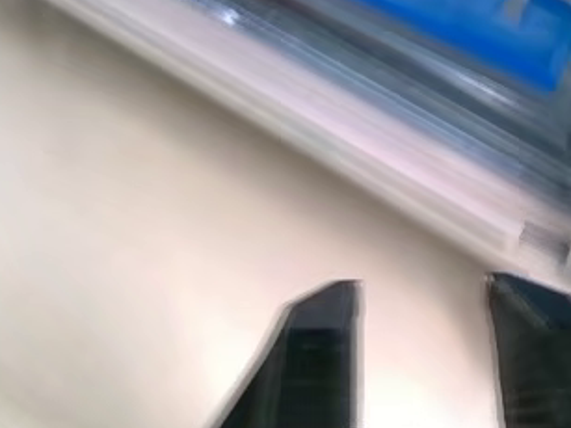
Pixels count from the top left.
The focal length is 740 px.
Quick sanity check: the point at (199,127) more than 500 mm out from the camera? No
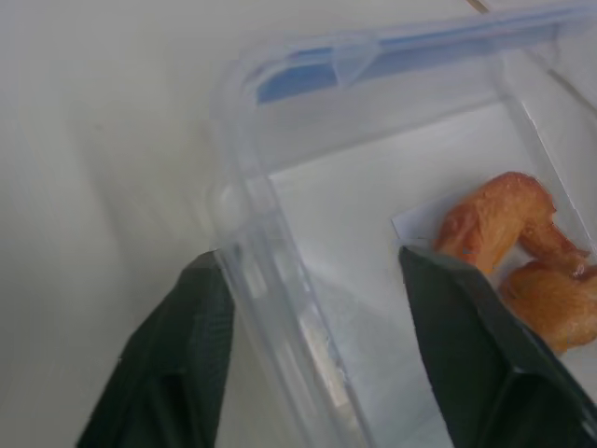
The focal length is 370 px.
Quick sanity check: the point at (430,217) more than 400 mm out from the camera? No
